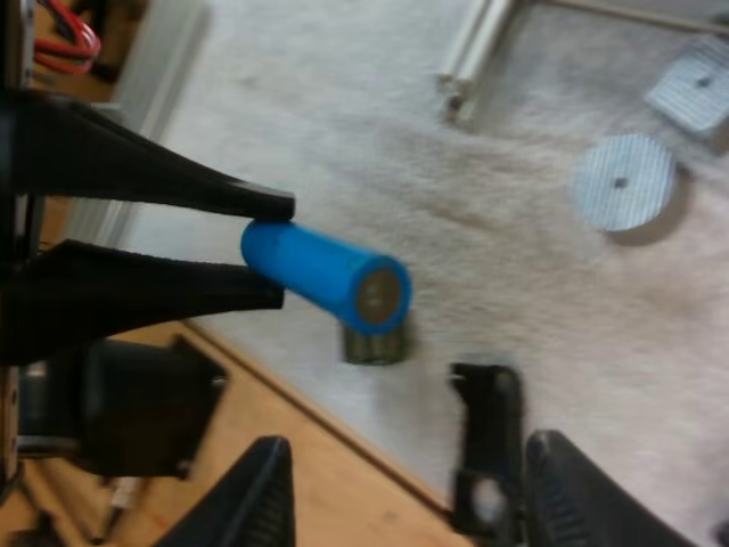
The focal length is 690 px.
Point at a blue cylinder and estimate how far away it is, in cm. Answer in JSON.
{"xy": [358, 284], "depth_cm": 15.3}
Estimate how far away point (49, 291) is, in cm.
17.3
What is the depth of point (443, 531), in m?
0.39
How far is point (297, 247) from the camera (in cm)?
17.4
